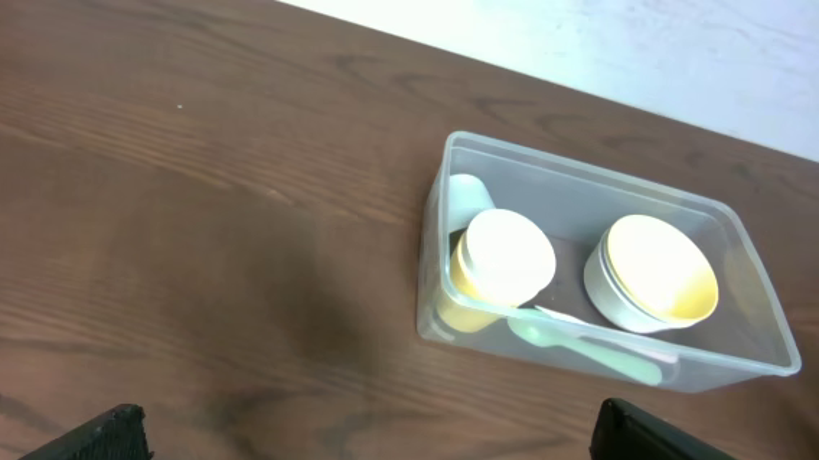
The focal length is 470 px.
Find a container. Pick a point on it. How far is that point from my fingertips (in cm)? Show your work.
Where the fingertips would meet: pixel (356, 426), depth ≈ 9.5 cm
Container: pixel (574, 196), depth ≈ 47.9 cm
Ahead = object depth - fingertip depth = 47.9 - 9.5 = 38.4 cm
Right of the fingertips ≈ 22.0 cm
Down from the fingertips ≈ -9.9 cm
Straight-line distance = √(ahead² + right² + down²) = √(38.4² + 22.0² + (-9.9)²) = 45.3 cm
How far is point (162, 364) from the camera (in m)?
0.36
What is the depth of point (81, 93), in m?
0.48
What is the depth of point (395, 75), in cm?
61.7
